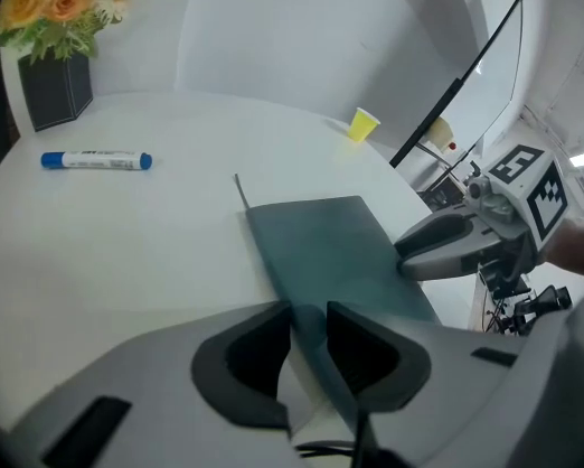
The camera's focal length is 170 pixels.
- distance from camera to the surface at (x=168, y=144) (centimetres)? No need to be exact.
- Approximately 16 cm
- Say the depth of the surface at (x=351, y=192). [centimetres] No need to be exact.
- Approximately 24 cm
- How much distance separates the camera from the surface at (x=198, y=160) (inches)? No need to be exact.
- Approximately 7 in
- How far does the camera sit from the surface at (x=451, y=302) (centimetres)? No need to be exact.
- Approximately 19 cm
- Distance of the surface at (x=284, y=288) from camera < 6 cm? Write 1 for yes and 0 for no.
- 0
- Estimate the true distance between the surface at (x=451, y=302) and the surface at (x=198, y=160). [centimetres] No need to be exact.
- Approximately 40 cm
